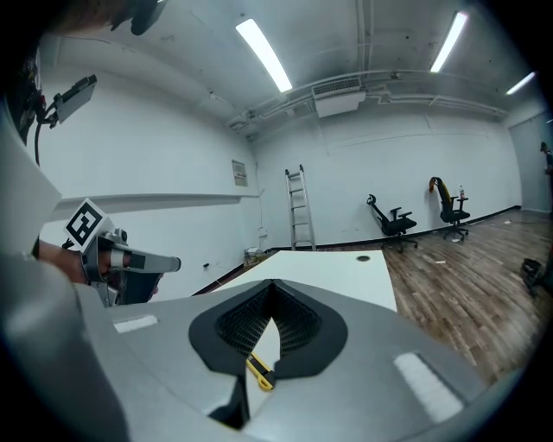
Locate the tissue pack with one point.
I can't spot any tissue pack.
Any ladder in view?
Yes.
